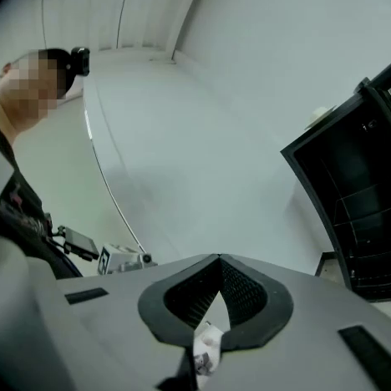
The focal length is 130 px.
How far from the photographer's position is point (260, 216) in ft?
2.19

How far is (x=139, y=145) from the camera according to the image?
2.136 feet

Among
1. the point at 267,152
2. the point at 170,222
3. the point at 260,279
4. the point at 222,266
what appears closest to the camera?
the point at 260,279

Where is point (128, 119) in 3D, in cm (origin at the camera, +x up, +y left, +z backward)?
(46.9, 43.4, -69.6)

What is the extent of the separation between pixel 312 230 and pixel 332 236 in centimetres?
56.0

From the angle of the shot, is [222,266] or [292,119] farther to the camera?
[292,119]

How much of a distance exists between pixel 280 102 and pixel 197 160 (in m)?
0.70

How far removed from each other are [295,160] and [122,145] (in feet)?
2.67

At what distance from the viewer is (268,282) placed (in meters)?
0.06

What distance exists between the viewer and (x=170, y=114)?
77.7 cm

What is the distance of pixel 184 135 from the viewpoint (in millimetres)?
737

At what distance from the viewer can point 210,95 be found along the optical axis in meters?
0.97

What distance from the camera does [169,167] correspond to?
646mm

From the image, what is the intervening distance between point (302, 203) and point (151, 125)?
1.19 metres

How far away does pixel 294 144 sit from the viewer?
0.34m

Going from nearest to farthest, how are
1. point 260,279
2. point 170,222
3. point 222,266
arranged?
point 260,279 < point 222,266 < point 170,222

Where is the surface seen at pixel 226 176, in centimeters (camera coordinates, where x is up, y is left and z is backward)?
(11.5, -18.0, -70.8)

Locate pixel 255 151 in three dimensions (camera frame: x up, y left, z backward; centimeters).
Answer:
(33.2, -43.6, -83.9)

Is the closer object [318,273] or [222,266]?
[222,266]

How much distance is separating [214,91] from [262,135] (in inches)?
26.59

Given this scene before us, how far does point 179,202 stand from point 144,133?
45.4 centimetres

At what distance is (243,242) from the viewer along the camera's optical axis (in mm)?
598

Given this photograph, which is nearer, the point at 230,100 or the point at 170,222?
the point at 170,222
